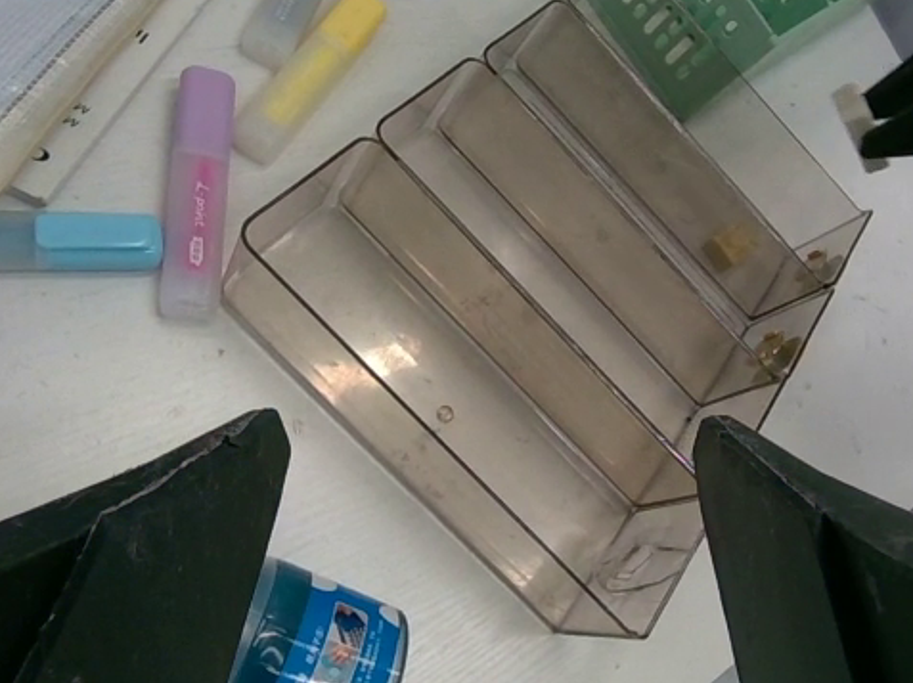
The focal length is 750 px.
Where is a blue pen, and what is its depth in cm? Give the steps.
Position in the image: (31, 236)
Edges: (39, 213), (39, 270)
Apparent size = 270 - 213 = 57 px
Real size ≈ 2.2 cm
Depth = focal length × real size / apparent size = 750 × 2.2 / 57 = 28.9 cm
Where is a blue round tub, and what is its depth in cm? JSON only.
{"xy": [309, 672], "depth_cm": 23.9}
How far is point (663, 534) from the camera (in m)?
0.350
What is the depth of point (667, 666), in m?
0.378
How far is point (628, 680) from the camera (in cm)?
36.5
